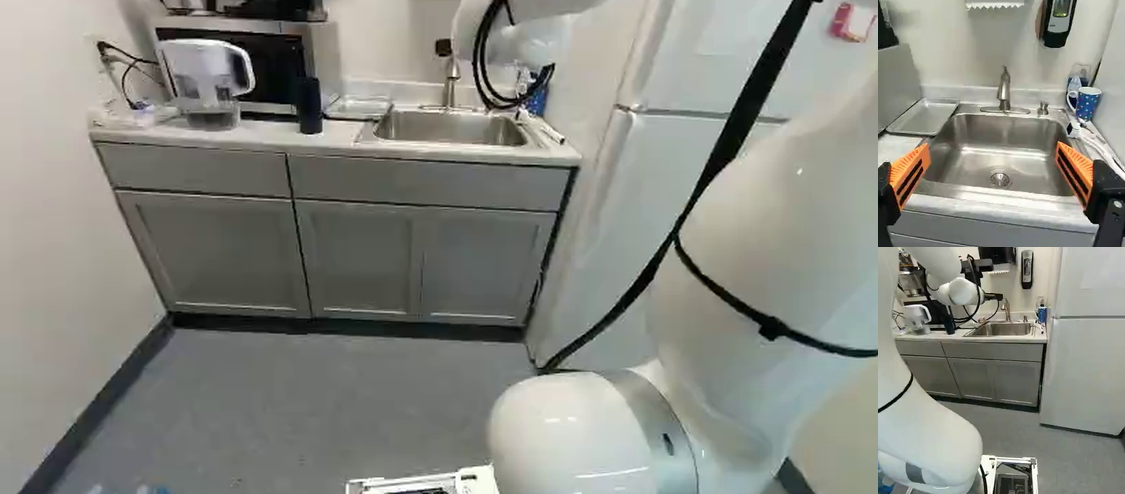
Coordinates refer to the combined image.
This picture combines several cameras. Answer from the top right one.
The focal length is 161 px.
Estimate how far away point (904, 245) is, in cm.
56.8
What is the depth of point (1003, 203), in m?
0.415
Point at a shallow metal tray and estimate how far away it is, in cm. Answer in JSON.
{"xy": [925, 119], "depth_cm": 76.7}
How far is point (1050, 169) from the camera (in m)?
0.736
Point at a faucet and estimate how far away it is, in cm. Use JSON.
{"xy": [1004, 87], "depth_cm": 76.1}
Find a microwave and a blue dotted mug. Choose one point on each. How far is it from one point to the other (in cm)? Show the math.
Microwave: at (883, 87), depth ~ 63.6 cm
Blue dotted mug: at (1086, 102), depth ~ 67.9 cm
Offset in the image plane ~ 83.4 cm
Depth offset = 67.9 - 63.6 = 4.3 cm
Distance = sqrt(offset in the image plane**2 + depth offset**2) = sqrt(83.4**2 + 4.3**2) = 83.5 cm
